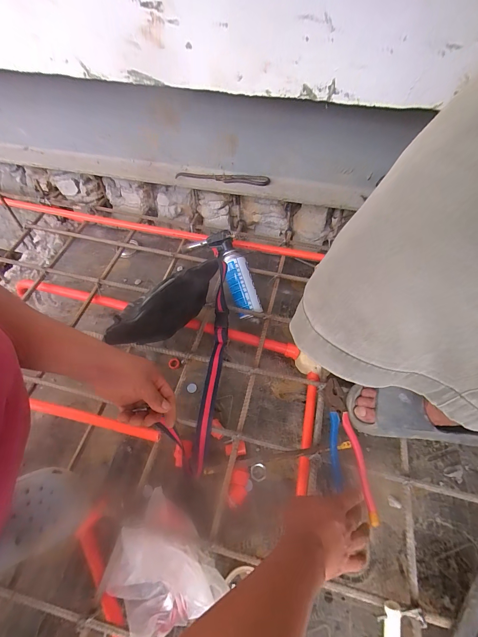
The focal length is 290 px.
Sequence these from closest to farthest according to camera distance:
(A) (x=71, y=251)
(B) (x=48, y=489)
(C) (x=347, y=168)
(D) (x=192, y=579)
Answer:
1. (D) (x=192, y=579)
2. (B) (x=48, y=489)
3. (C) (x=347, y=168)
4. (A) (x=71, y=251)

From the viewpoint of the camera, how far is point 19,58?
26.84 inches

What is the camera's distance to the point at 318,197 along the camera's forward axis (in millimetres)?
830

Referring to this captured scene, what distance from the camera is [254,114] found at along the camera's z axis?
0.671 metres

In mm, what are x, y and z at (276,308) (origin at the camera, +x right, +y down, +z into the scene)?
(108, -29, 837)

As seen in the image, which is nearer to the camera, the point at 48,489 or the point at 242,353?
the point at 48,489

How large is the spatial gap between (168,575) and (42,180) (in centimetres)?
124.2

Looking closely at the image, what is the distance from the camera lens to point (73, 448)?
2.084 ft

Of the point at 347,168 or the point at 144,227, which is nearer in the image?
the point at 347,168

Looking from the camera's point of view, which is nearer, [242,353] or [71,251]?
[242,353]

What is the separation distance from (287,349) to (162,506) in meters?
0.422

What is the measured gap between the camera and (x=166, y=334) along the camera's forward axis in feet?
2.190

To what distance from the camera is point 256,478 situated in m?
0.597

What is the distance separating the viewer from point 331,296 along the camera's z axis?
0.796 feet

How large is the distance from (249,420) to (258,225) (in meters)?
0.636

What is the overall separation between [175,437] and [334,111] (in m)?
0.769

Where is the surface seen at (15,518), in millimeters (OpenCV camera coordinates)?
(-366, 326, 473)

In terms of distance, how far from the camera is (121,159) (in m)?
0.922

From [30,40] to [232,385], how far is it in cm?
86.4

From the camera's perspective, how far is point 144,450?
24.62 inches

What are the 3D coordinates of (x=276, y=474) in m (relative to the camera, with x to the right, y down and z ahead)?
(0.077, 0.324, 0.600)

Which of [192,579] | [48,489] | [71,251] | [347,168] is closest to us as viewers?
[192,579]

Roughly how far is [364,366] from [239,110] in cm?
67.8
